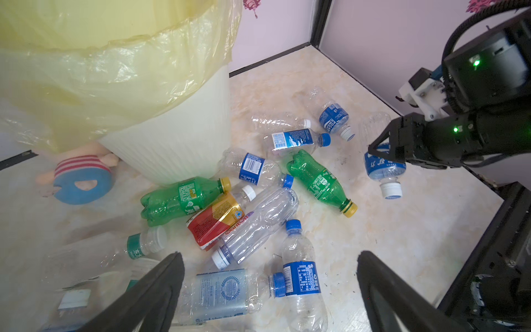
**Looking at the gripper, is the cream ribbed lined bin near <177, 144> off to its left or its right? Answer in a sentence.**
The cream ribbed lined bin near <177, 144> lies to the gripper's left.

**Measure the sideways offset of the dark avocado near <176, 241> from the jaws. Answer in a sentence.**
There isn't a dark avocado in this view.

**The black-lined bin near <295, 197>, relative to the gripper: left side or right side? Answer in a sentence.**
I can't spot any black-lined bin.

